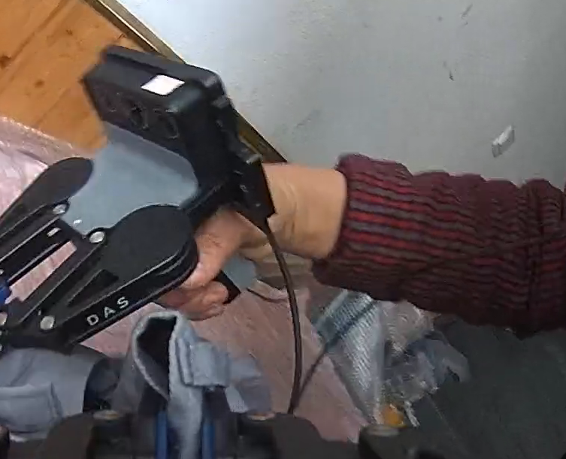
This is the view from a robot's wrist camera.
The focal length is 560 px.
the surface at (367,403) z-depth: 50.9 inches
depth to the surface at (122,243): 9.9 inches
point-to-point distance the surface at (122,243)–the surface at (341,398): 36.4 inches
